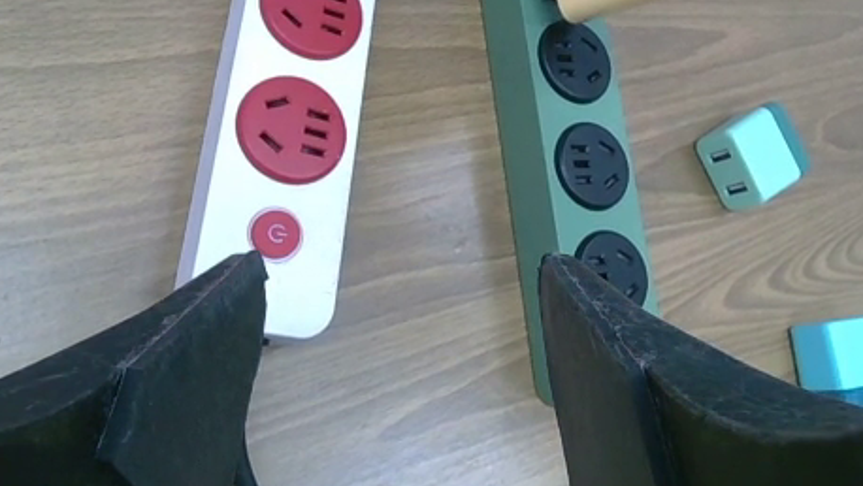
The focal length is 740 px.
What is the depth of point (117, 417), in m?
0.078
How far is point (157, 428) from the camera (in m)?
0.089
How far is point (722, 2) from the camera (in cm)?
40.9
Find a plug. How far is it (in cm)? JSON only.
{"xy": [754, 155], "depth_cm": 35.2}
